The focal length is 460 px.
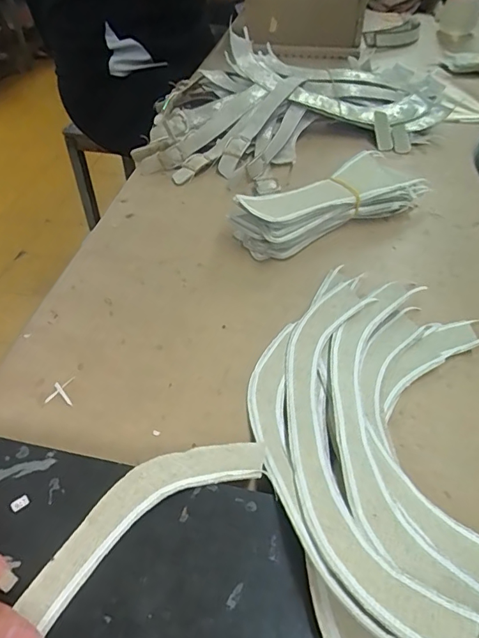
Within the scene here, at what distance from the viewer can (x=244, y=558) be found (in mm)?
206

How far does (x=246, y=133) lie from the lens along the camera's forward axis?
489mm

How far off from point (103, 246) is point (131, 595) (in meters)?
0.284

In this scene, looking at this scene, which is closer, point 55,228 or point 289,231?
point 289,231

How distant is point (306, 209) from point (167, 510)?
10.11 inches

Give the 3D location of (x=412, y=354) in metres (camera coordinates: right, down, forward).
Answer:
(0.116, 0.024, 0.308)

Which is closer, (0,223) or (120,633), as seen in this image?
(120,633)

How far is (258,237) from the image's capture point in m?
0.382

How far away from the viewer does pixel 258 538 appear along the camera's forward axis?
0.696 ft

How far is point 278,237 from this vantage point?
0.373 metres

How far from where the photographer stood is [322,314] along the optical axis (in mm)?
329

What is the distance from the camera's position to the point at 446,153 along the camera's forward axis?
50.5cm

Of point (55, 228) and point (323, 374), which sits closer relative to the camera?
point (323, 374)

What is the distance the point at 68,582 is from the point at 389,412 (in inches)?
7.68

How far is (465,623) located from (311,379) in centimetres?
15.1

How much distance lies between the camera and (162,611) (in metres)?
0.192

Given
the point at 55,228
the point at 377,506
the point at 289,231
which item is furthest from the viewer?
the point at 55,228

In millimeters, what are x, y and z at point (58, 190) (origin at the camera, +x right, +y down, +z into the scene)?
(-669, -475, 1686)

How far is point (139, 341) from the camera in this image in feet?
1.071

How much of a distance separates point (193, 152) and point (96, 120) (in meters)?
0.582

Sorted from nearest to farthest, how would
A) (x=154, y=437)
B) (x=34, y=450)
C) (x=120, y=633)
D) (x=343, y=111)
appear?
(x=120, y=633), (x=34, y=450), (x=154, y=437), (x=343, y=111)

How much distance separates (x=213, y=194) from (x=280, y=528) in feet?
1.109

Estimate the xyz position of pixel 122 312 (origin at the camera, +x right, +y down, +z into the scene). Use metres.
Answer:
(-0.089, -0.005, 0.346)
